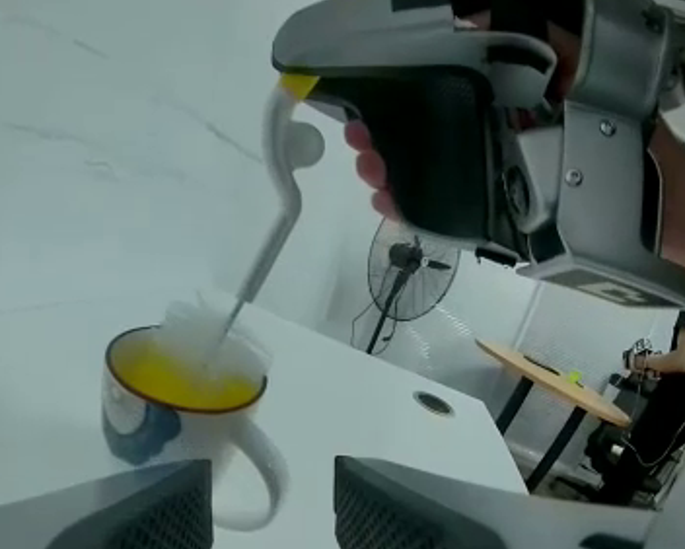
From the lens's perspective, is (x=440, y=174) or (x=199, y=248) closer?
(x=440, y=174)

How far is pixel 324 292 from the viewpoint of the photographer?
1817 millimetres

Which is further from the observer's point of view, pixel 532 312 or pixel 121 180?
pixel 532 312

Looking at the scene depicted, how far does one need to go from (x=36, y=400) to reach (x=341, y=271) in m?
2.124

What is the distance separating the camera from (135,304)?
37.0 centimetres

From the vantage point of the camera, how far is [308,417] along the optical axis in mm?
284

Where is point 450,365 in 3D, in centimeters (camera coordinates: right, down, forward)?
(85.8, 67.9, 223.5)

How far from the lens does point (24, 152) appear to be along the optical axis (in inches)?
7.37

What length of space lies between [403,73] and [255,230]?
2.234 ft

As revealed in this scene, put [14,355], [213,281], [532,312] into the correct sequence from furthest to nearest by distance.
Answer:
[532,312]
[213,281]
[14,355]

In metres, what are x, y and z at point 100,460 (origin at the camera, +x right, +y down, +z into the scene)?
(-0.154, 0.120, 0.126)

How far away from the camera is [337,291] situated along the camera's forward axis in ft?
7.469

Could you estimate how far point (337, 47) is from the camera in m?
0.107

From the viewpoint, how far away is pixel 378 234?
68.74 inches

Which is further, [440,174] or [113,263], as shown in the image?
[113,263]

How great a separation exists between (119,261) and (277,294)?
0.705 m

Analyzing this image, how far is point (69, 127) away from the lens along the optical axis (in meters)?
0.230

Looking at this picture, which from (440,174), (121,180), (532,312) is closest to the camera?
(440,174)

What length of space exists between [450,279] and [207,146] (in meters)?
1.909

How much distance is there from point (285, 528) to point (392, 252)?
191.2 cm

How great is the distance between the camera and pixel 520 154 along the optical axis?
93mm

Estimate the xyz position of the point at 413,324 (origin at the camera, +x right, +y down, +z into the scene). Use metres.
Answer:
(0.543, 0.365, 2.239)

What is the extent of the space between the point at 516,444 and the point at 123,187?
115.51 inches
